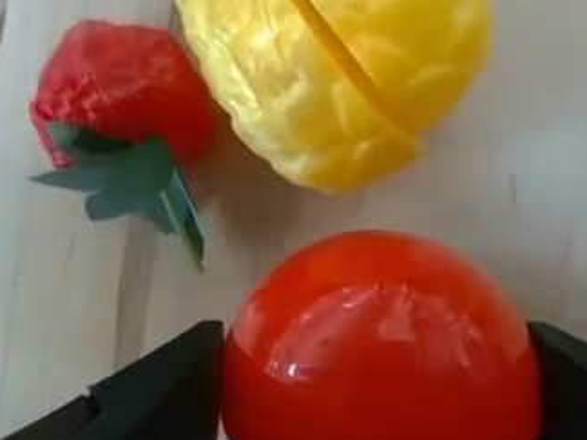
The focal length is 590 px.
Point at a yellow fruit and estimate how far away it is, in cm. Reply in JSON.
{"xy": [336, 11], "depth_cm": 8.1}
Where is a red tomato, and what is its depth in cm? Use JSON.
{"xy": [379, 410], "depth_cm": 8.4}
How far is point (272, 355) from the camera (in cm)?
8.9
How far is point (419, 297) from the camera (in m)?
0.09
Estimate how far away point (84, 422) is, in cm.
6.7
